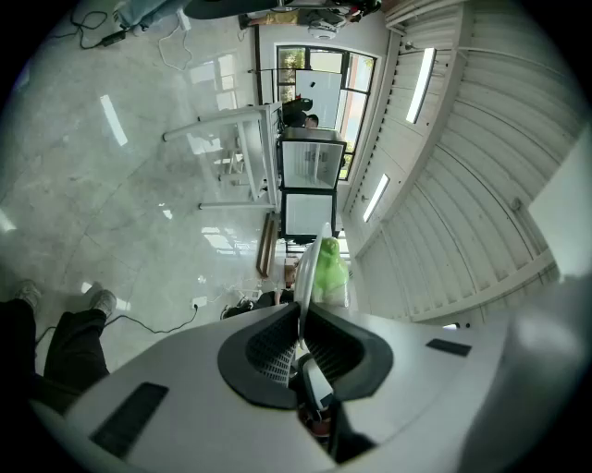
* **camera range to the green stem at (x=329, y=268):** 0.11 meters.
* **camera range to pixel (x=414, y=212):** 1.96 meters.
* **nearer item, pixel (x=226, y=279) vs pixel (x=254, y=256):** Pixel (x=226, y=279).
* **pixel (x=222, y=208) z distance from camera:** 1.17 meters.
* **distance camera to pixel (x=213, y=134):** 1.21 meters.
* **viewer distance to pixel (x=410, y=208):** 2.06 meters.
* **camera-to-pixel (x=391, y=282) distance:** 2.48 meters.
